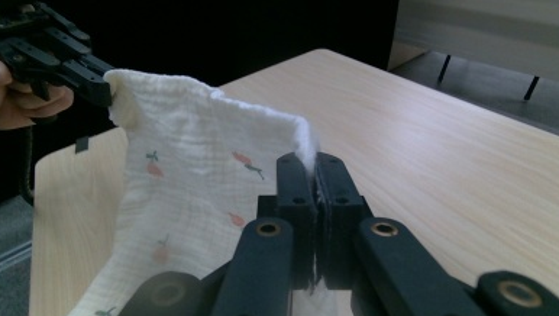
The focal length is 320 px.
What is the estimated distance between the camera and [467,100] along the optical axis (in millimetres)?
1536

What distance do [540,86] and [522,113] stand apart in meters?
0.28

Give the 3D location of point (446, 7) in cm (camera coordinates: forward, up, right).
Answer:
(137.5, 65.8, 73.4)

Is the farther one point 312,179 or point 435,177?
point 435,177

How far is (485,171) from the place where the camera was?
36.0 centimetres

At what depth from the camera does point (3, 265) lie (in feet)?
4.04

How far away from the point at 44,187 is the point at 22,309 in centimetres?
93.8

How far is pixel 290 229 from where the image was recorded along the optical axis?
0.07 meters

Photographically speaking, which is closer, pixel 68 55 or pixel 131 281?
pixel 68 55

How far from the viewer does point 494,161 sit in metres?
0.37

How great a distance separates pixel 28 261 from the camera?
122.9 cm

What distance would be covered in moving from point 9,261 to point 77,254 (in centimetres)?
127.3

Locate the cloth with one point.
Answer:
[191, 181]

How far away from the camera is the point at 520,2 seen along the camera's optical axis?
115.4 centimetres

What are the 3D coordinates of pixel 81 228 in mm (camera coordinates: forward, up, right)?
(380, -86, -241)

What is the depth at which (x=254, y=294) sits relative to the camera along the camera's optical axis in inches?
2.01

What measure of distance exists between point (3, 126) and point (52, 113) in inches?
1.91

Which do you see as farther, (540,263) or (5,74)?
(540,263)
